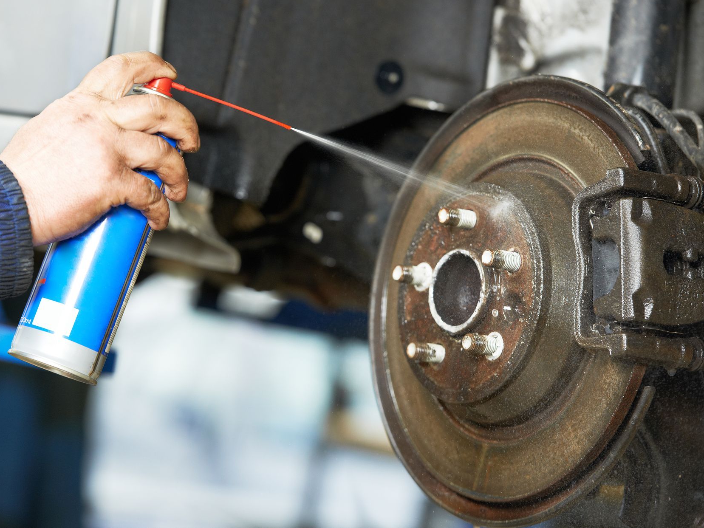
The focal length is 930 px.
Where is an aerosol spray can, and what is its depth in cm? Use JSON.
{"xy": [86, 286], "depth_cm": 62.7}
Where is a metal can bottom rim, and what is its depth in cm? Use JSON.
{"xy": [52, 366], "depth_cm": 61.6}
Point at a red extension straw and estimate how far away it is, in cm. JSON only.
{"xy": [173, 84], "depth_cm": 68.1}
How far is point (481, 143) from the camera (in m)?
0.68
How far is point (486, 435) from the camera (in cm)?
63.8
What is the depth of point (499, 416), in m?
0.62
